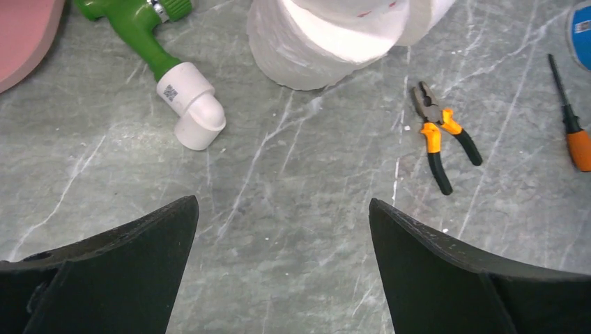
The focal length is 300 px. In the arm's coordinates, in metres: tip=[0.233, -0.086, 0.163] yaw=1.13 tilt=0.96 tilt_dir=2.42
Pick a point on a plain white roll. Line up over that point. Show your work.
Plain white roll: at (309, 51)
Going straight down, the gripper lands at: (232, 188)
Offset right in the picture ≈ 0.040 m
Offset up in the picture ≈ 0.104 m
Picture right, in the arm's axes = (cos(yaw), sin(yaw)) = (cos(1.13), sin(1.13)) = (0.427, 0.904)
Picture up, in the arm's axes = (-sin(yaw), cos(yaw)) = (-0.904, 0.427)
Move = offset right * picture right + offset up * picture up = 0.040 * (0.427, 0.904) + 0.104 * (-0.904, 0.427) = (-0.077, 0.081) m
New position = tip + move = (0.233, -0.086) + (-0.077, 0.081) = (0.156, -0.005) m
Distance to move = sqrt((-0.077)^2 + 0.081^2) = 0.112 m
Lined up before the move (within 0.02 m)? 0.112 >= 0.02, so no
